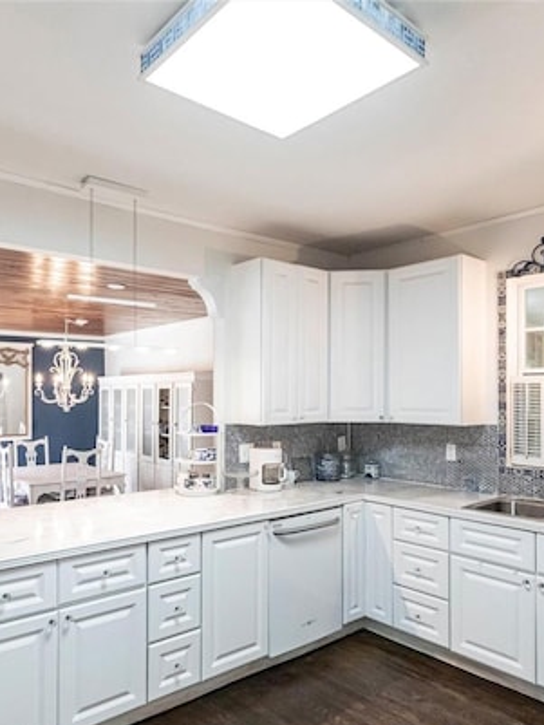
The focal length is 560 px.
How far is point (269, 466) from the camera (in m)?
3.584
